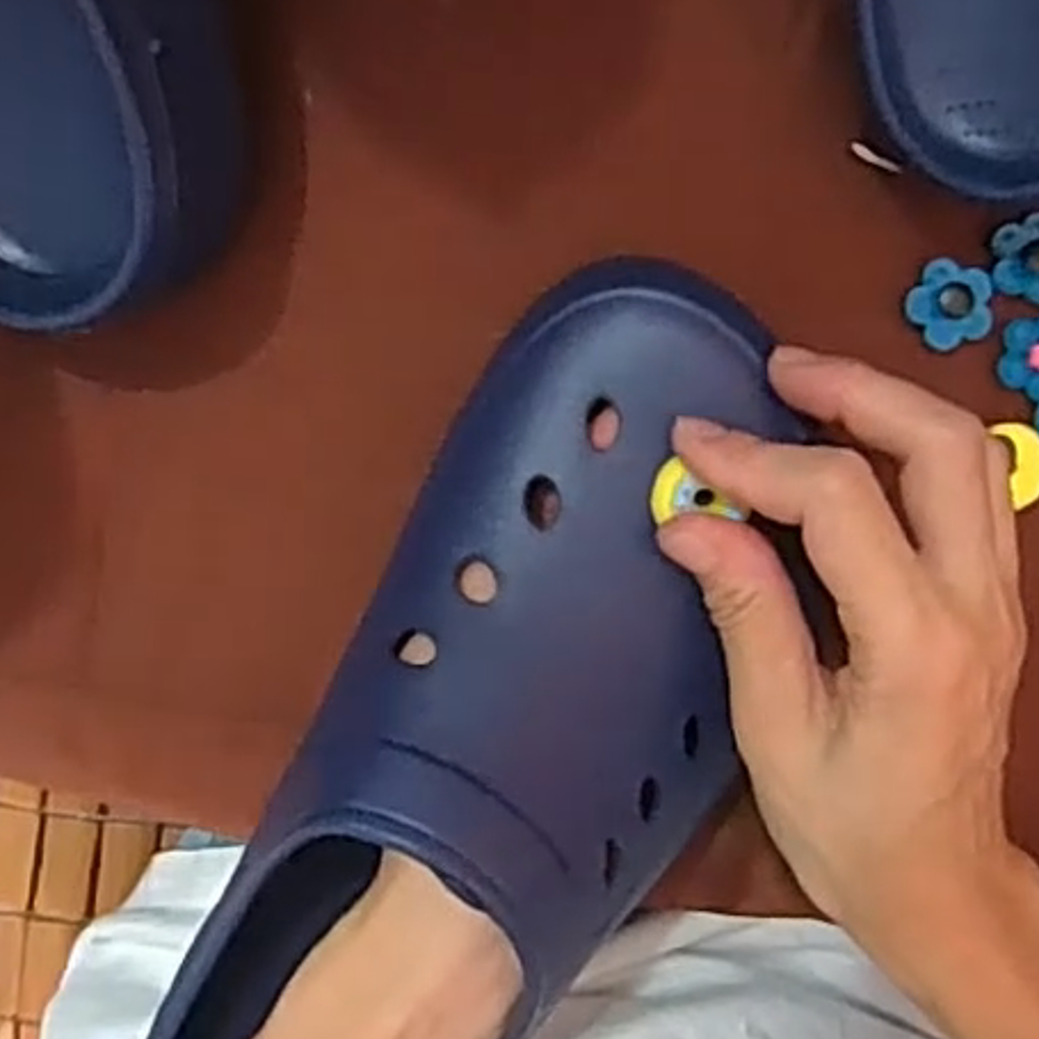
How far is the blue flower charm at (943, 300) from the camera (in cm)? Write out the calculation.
Endpoints: (945, 258), (945, 353)
Real size ≈ 2.7 cm
Size in pixels = 353 − 258 = 95 px
Focal length ≈ 1350 px
Distance = focal length × real size / size in pixels = 1350 × 2.7 / 95 = 38.4 cm
